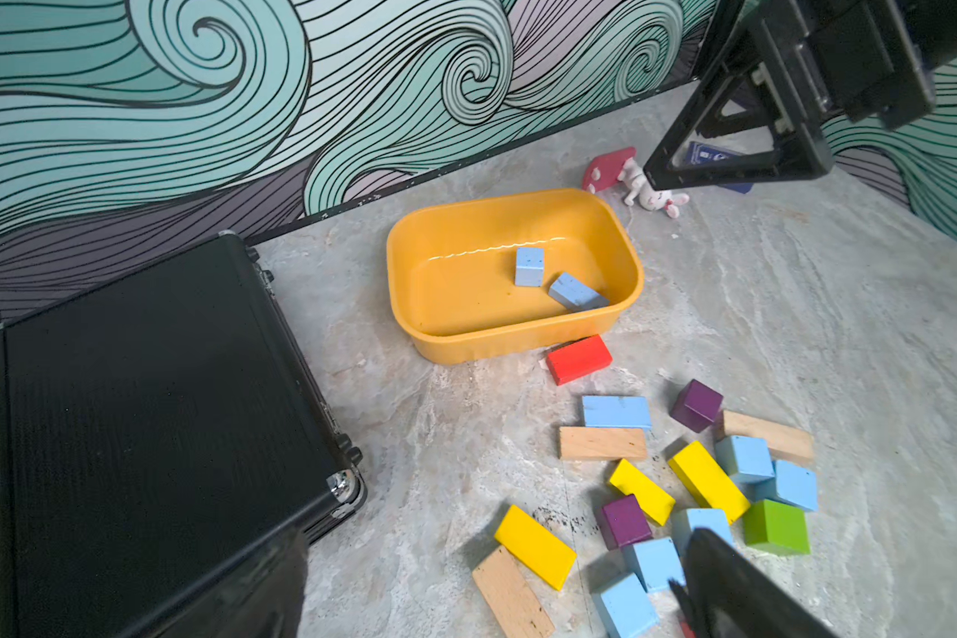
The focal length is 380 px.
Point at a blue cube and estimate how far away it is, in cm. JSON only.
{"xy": [744, 458], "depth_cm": 31.5}
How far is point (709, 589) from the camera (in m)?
0.08
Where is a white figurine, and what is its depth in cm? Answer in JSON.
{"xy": [631, 170], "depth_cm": 50.5}
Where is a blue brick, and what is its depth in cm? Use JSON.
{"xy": [627, 614], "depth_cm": 26.0}
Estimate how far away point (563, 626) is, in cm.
28.0
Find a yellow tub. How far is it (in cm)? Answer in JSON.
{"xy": [462, 311], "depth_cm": 42.0}
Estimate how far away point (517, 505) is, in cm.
32.2
